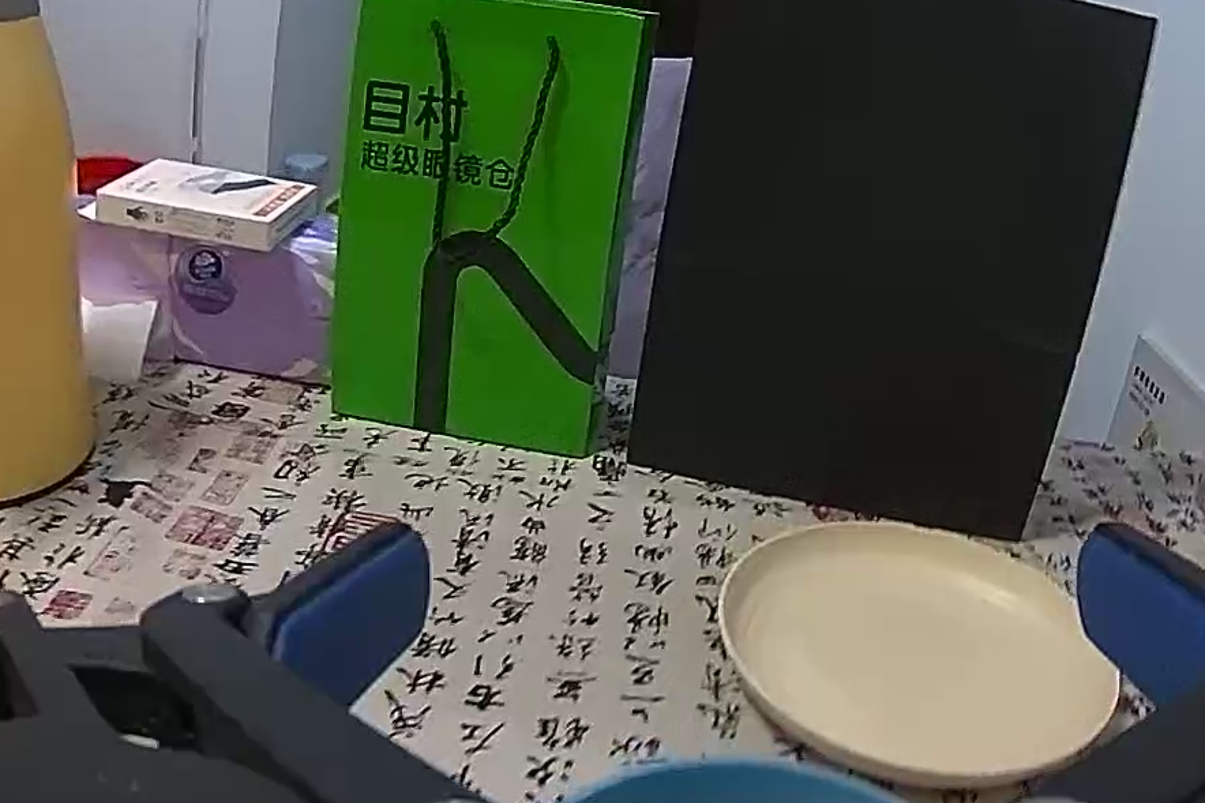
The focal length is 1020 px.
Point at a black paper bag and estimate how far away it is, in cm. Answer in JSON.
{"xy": [885, 247], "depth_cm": 59.4}
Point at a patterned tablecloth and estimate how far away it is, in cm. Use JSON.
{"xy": [517, 574], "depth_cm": 51.3}
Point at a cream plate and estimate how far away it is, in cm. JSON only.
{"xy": [919, 649], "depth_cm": 50.8}
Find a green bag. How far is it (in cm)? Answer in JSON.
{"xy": [490, 206], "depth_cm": 60.2}
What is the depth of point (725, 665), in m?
0.474
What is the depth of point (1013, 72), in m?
0.562
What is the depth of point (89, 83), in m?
2.645
